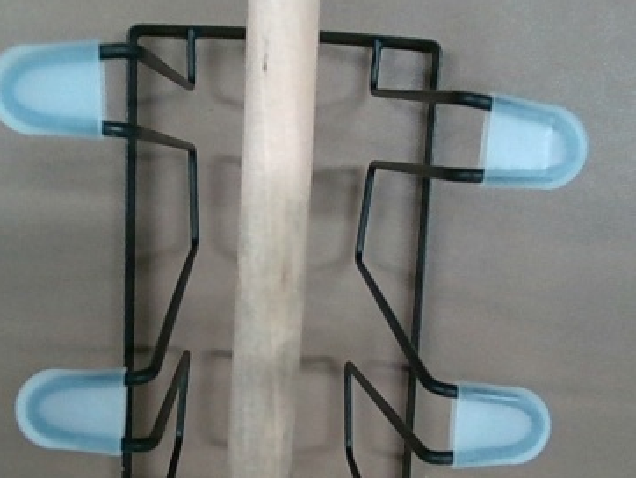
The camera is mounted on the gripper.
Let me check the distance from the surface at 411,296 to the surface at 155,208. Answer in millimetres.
121 mm.
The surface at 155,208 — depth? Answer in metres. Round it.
0.30 m.
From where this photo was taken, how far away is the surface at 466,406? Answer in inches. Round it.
6 in.
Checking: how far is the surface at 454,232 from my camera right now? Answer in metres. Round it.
0.31 m.
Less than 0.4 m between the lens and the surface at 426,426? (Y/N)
Y.
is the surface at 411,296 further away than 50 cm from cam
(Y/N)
N.
